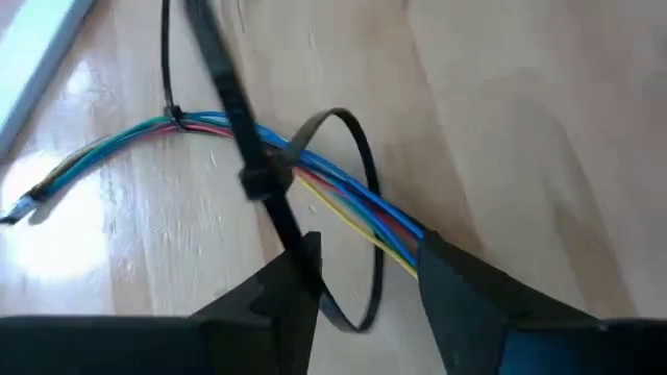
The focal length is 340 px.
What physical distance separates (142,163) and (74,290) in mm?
94

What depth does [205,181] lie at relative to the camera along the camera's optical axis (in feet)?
0.61

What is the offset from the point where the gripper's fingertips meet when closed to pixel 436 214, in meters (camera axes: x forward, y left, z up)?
(0.034, -0.032, 0.009)

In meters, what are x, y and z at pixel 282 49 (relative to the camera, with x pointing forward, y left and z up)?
(0.178, 0.028, 0.075)

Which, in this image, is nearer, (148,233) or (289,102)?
(289,102)

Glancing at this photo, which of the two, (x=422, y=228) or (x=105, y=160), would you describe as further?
(x=105, y=160)

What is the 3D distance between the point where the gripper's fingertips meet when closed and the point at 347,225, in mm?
47

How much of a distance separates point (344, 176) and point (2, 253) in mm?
265

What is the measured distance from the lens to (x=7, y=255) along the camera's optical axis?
0.24m

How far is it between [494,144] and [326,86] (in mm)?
82

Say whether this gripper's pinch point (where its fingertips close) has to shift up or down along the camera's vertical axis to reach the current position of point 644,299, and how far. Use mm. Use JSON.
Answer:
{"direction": "down", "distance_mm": 19}

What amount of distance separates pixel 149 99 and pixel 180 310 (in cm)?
12.8

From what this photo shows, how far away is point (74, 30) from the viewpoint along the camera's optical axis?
0.23 meters

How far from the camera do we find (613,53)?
0.13 meters

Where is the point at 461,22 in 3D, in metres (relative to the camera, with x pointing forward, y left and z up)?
(0.148, -0.055, 0.074)

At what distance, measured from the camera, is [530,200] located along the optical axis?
0.433ft

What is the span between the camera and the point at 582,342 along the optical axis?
4.3 cm

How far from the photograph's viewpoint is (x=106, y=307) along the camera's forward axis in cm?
20.1

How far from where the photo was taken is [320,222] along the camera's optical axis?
16.1 centimetres

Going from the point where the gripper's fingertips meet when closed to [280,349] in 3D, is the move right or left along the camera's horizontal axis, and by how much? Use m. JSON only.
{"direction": "left", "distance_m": 0.020}

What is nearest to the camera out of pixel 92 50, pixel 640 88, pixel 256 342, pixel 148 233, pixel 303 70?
pixel 256 342

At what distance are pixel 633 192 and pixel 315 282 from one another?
0.12 m

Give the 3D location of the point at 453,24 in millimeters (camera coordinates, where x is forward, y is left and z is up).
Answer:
(149, -52, 74)

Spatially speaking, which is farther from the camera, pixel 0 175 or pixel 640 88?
pixel 0 175

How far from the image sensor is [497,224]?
0.14m

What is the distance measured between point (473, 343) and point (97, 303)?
224 mm

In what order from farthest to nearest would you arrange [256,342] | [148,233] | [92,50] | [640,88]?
[92,50]
[148,233]
[640,88]
[256,342]
